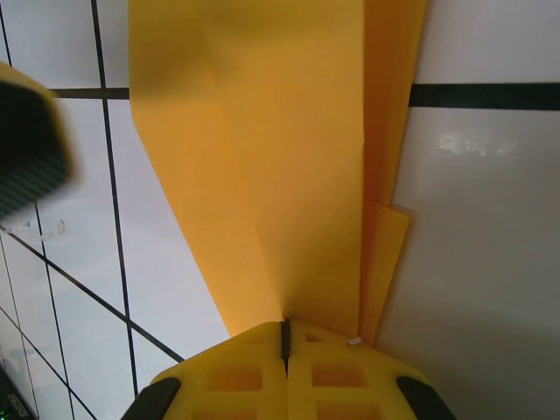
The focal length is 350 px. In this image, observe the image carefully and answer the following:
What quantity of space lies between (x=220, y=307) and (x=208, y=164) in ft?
0.153

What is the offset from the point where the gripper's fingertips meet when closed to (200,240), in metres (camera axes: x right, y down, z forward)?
(-0.027, -0.026, 0.017)

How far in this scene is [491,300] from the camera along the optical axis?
0.062 meters

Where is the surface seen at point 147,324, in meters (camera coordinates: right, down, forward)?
(-0.057, 0.048, 0.148)

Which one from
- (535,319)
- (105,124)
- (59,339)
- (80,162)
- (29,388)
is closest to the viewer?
(535,319)

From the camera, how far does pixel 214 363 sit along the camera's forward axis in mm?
70

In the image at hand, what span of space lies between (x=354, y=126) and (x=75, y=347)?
23.5 centimetres

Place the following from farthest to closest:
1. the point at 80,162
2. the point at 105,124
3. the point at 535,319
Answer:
the point at 80,162
the point at 105,124
the point at 535,319

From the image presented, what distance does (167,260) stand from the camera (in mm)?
127

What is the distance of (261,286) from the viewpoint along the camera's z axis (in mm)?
95

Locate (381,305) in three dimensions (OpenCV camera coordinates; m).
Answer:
(0.022, 0.020, 0.075)

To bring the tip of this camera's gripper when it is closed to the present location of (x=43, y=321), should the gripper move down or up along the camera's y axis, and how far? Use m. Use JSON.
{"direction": "down", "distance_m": 0.045}

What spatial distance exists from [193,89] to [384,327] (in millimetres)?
79

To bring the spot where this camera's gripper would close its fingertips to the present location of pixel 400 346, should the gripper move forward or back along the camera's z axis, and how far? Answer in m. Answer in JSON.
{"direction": "back", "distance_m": 0.018}

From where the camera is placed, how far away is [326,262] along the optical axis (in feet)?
0.253

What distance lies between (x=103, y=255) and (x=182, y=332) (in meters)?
0.060

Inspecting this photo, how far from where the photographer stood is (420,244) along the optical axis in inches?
2.68

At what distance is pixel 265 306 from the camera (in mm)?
96

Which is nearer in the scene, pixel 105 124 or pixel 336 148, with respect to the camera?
pixel 336 148

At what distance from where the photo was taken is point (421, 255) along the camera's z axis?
0.068 metres

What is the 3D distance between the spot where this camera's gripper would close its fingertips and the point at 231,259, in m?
0.028

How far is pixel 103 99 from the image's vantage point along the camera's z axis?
131 millimetres

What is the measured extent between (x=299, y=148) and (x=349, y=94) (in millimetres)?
16

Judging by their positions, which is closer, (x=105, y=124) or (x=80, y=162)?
(x=105, y=124)

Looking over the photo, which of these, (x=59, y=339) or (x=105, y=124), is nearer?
(x=105, y=124)

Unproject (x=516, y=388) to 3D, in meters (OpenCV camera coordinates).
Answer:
(0.043, 0.032, 0.063)

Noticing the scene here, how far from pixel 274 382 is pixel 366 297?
2.7 centimetres
